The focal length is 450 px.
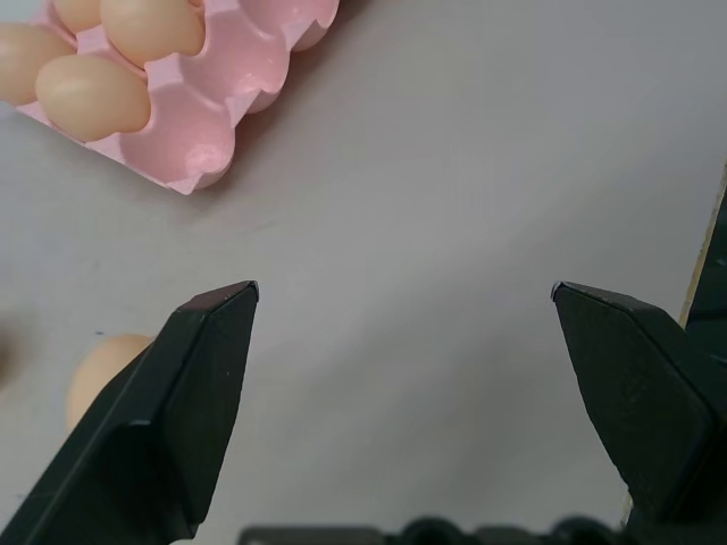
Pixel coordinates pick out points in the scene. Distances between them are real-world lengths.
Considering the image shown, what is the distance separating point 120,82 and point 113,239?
0.226 ft

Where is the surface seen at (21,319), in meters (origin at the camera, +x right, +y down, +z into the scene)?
(-0.148, 0.019, 0.191)

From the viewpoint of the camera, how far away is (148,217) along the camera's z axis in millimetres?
203

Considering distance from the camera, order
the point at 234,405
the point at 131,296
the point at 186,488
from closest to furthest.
1. the point at 186,488
2. the point at 234,405
3. the point at 131,296

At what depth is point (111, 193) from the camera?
0.211 m

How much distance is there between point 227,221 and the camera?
7.73 inches

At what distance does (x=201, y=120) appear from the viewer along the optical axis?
0.201m

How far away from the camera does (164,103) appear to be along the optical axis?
197 millimetres

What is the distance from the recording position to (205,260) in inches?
7.49

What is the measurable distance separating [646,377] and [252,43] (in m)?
0.208

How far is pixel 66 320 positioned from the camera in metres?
0.189

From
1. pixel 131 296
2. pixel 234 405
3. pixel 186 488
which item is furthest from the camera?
pixel 131 296

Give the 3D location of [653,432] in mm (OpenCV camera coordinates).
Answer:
(45, 24, 69)

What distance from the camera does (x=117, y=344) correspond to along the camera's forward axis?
0.516 feet

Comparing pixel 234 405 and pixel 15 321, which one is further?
pixel 15 321

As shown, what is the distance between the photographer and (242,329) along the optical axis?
9.2 cm

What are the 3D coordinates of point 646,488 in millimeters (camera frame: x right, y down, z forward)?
(45, 34, 70)

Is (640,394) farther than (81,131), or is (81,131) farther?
(81,131)

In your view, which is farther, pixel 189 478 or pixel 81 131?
pixel 81 131

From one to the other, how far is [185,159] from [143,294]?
0.207 feet

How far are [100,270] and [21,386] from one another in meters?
0.055

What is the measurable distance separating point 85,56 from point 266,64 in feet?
0.251
